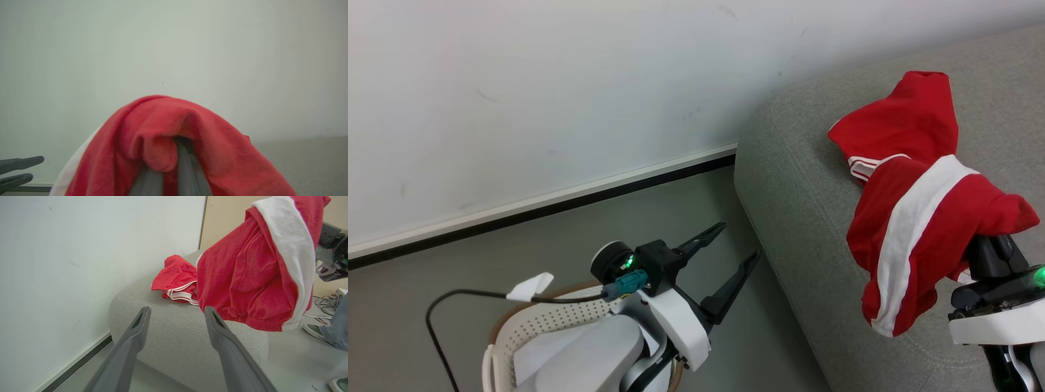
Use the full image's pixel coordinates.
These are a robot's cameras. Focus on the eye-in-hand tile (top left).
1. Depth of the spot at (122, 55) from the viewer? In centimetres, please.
roughly 56.3 cm
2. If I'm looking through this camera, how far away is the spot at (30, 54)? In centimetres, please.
roughly 54.3 cm
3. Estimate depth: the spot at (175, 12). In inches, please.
roughly 20.6 in
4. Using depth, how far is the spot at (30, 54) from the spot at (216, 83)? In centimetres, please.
roughly 82.5 cm
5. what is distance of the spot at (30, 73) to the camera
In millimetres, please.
roughly 563 mm
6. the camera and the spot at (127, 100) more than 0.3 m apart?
yep
